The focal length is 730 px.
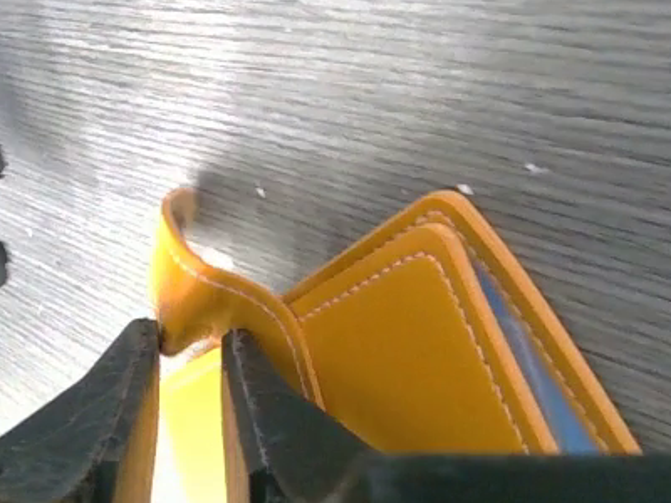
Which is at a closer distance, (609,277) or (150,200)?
(609,277)

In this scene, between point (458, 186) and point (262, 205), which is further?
point (262, 205)

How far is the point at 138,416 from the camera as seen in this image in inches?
3.65

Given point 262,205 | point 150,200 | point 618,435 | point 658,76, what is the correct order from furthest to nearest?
1. point 150,200
2. point 262,205
3. point 618,435
4. point 658,76

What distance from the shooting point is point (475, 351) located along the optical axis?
0.12 m

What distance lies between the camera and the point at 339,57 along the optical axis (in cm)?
12.6

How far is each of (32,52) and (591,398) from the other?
0.483 feet

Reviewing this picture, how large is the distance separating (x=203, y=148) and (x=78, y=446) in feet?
0.29

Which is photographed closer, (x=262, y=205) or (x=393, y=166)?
(x=393, y=166)

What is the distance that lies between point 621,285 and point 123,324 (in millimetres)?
139

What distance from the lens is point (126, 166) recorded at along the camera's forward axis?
17.2cm

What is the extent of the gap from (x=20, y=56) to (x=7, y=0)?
1.4cm

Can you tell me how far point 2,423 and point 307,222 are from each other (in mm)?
238

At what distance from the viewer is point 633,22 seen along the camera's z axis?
9.9 centimetres

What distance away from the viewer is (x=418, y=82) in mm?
120

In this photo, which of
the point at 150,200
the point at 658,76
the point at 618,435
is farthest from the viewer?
the point at 150,200

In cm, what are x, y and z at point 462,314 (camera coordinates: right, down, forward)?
(1.9, 1.0, 11.9)

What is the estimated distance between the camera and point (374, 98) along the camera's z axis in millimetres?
125

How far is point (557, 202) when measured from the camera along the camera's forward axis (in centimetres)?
11.6

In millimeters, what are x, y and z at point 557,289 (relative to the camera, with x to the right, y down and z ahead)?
(34, 6, 122)

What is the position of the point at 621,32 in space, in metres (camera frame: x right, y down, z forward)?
(0.036, -0.028, 0.101)

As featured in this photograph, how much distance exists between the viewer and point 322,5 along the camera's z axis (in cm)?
12.3
